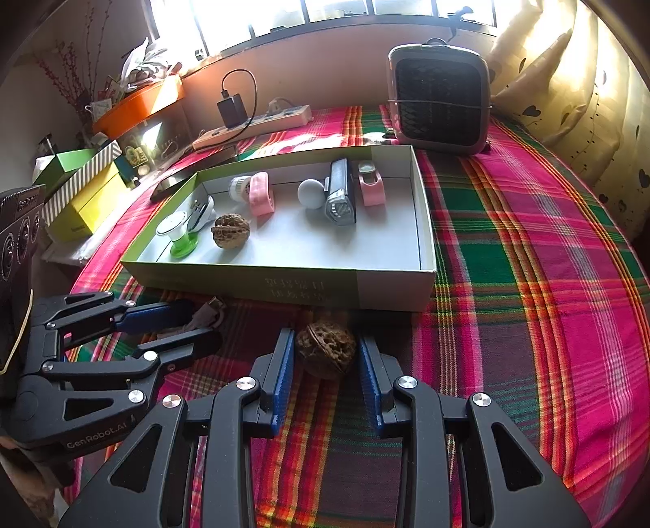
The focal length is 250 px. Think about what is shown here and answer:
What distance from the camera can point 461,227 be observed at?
0.560 feet

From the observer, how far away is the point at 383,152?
0.668ft

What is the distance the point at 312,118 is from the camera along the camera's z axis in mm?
414

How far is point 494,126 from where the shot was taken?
0.316 metres

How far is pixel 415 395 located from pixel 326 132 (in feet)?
1.262

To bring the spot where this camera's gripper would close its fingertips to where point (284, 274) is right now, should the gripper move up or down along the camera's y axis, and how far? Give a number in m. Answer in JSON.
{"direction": "up", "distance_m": 0.035}

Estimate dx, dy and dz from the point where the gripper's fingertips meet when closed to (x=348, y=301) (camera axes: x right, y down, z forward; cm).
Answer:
(1.3, -2.1, 0.6)

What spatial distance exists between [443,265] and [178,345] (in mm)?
169

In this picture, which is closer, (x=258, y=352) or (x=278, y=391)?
(x=278, y=391)

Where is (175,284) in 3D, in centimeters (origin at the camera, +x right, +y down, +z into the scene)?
(-11.3, 0.9, 16.7)

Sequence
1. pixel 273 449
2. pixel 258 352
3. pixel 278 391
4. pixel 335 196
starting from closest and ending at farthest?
pixel 278 391 → pixel 273 449 → pixel 258 352 → pixel 335 196

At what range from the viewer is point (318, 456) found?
9.6 centimetres

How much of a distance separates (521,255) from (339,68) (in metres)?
0.526

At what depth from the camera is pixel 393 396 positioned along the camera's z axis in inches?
2.98

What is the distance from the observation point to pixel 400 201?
0.198 meters

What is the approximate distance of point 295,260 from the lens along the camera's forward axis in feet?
0.585

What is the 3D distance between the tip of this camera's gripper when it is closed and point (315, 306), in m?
0.025

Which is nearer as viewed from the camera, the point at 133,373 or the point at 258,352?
the point at 133,373

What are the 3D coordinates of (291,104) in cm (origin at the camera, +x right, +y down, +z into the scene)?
(-7.0, -37.1, 46.0)

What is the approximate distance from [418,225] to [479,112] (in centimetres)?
16.5

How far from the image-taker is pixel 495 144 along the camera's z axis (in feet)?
0.860

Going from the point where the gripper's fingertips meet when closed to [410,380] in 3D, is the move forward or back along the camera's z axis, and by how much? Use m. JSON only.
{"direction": "back", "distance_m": 0.050}

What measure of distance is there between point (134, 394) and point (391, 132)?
375 millimetres

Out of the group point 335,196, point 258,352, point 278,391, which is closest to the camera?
point 278,391

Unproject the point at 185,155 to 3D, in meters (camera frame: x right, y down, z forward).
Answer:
(-0.327, -0.276, 0.480)

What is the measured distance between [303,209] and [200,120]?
0.602 meters
